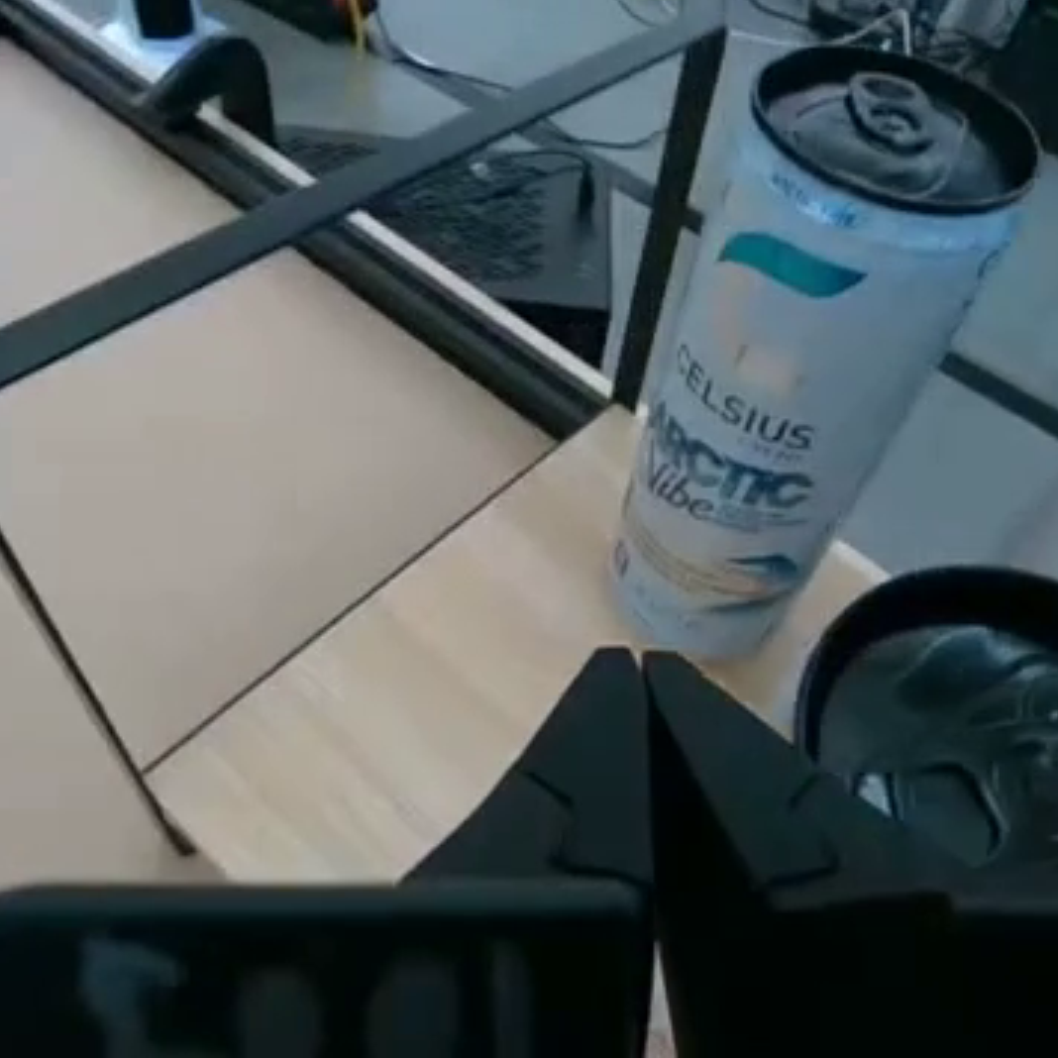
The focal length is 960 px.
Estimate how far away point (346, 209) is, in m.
0.180
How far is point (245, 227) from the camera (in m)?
0.171
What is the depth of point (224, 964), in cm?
3.3
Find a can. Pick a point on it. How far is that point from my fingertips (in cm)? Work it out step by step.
Where the fingertips would meet: at (633, 690), depth: about 10.9 cm
Can: at (863, 224), depth: about 16.2 cm
Forward = object depth - fingertip depth = 16.2 - 10.9 = 5.3 cm
Right of the fingertips: about 4.4 cm
Down from the fingertips: about -7.0 cm
Straight-line distance = sqrt(forward^2 + right^2 + down^2) = sqrt(5.3^2 + 4.4^2 + (-7.0)^2) = 9.8 cm
